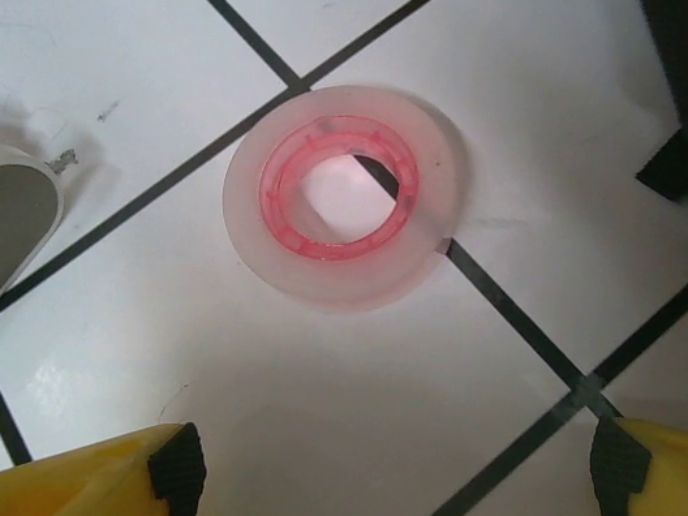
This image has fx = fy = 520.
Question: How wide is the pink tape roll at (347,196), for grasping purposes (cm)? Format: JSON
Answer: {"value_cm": 5.6}

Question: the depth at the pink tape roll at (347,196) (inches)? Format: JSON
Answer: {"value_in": 4.8}

